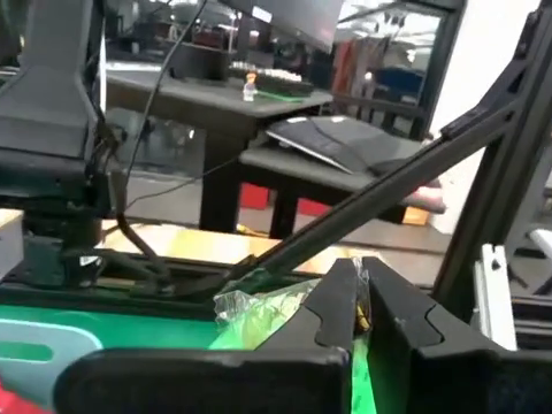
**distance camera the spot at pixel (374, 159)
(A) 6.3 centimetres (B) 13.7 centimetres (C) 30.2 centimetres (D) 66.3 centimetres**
D

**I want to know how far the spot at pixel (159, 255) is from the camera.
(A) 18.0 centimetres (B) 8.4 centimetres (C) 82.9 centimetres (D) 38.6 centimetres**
D

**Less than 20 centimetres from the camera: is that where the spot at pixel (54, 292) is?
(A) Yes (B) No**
B

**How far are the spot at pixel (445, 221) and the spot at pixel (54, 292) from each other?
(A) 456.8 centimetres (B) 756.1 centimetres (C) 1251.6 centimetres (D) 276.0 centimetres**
D

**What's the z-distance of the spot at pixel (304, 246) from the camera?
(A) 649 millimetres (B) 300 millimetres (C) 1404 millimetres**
B

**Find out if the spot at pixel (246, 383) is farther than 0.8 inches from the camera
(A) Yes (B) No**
A

